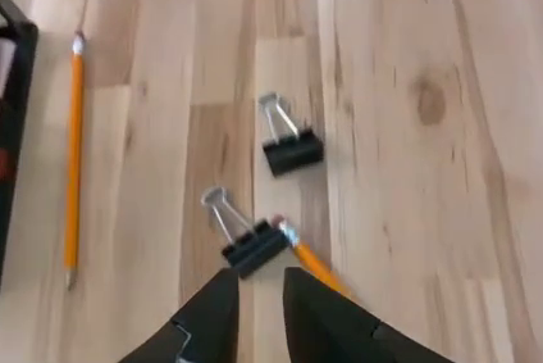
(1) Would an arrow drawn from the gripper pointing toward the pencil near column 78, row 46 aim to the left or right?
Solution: Left
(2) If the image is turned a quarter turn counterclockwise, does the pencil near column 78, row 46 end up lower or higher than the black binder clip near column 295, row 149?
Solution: Lower
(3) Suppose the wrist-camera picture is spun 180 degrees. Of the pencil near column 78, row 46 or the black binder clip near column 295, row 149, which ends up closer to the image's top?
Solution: The black binder clip
